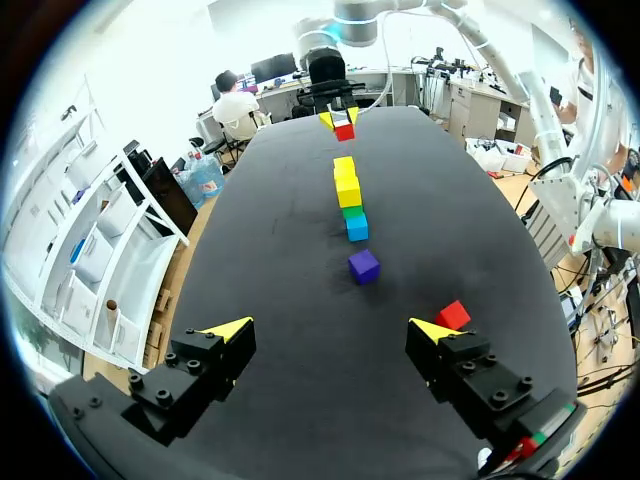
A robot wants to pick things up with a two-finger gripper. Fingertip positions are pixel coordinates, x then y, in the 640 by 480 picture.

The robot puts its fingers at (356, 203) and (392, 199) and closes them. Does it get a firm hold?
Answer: No

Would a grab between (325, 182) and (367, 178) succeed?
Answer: Yes

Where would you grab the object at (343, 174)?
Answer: [[330, 190], [363, 185]]

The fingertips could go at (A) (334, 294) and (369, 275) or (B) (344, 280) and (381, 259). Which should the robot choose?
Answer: B

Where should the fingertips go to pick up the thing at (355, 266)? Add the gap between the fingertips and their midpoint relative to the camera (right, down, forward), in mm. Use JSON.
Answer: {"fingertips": [[346, 279], [380, 262]], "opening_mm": 54, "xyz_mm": [47, 36, 286]}

